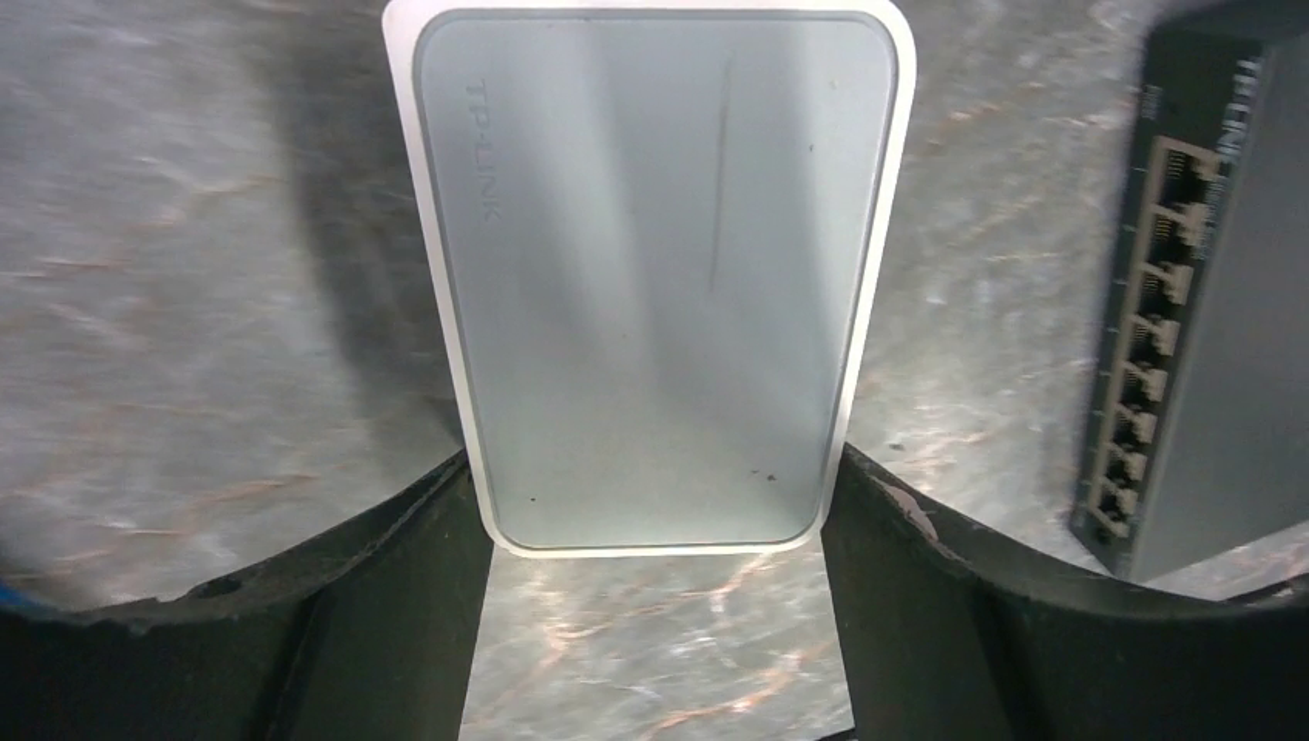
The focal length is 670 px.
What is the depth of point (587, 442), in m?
0.121
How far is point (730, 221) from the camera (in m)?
0.101
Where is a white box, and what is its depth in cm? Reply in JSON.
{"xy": [656, 263], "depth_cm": 10.4}
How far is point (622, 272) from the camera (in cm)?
10.5
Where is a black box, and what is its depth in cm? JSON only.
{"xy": [1235, 340], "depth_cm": 15.2}
